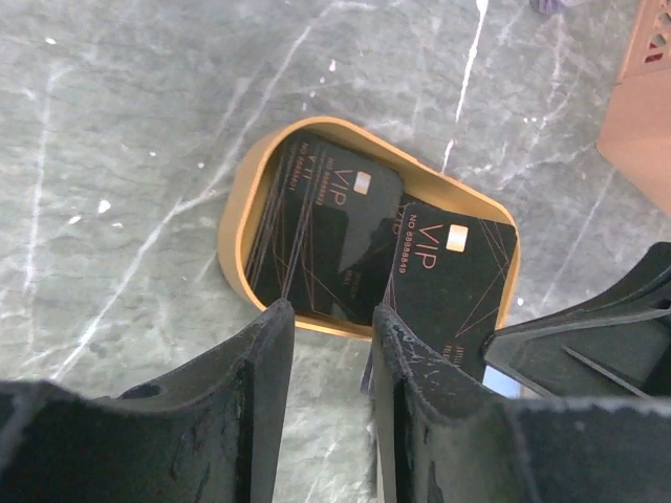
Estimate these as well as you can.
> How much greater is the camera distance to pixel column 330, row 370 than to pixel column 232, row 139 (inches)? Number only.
1.8
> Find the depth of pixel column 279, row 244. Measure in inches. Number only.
8.9
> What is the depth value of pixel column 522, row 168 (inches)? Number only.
13.9
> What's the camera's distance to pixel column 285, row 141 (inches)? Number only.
8.8
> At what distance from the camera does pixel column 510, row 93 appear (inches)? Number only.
13.2
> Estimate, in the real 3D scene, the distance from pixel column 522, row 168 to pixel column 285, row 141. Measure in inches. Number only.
8.5
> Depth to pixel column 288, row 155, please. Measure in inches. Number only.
8.9
